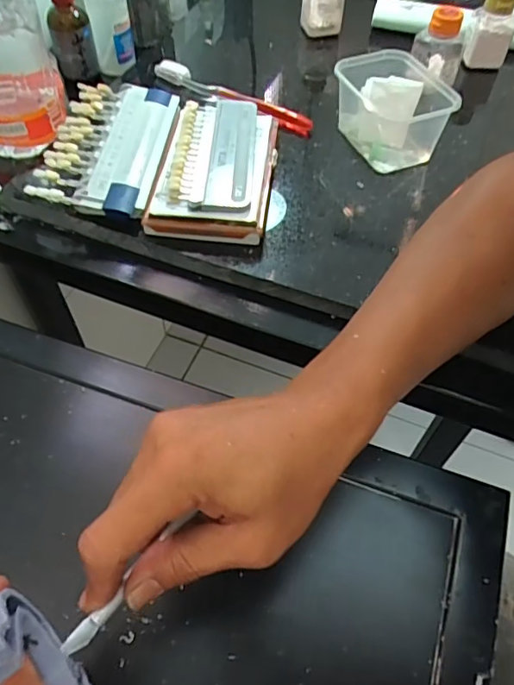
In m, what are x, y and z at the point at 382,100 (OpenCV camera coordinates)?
(0.114, -0.221, 0.480)

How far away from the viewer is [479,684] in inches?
12.38

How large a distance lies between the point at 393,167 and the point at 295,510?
34.7 cm

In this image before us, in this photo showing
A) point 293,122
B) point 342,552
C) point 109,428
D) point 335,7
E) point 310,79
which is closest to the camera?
point 342,552

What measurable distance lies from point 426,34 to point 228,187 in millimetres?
289

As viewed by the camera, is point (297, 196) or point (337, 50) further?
point (337, 50)

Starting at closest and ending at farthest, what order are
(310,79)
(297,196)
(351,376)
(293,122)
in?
(351,376)
(297,196)
(293,122)
(310,79)

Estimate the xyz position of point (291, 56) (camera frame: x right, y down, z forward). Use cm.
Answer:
(4.3, -34.9, 64.2)

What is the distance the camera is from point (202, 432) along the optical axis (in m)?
0.248

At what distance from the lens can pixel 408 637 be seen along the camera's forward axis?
33.1cm

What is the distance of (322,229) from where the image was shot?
0.435 metres

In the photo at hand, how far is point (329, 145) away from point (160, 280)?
0.208 meters

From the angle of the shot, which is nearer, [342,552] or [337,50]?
[342,552]

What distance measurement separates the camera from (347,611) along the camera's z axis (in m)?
0.340

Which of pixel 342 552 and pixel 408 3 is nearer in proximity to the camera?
pixel 342 552

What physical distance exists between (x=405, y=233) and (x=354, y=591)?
27.4cm

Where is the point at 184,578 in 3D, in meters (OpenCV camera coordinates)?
(-0.035, 0.113, 0.252)

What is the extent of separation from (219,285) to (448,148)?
262 millimetres

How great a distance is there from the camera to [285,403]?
27.6cm

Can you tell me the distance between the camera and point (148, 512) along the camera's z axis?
0.754ft

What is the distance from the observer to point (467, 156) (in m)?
0.503

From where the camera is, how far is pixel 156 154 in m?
0.482

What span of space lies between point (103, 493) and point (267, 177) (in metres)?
0.285
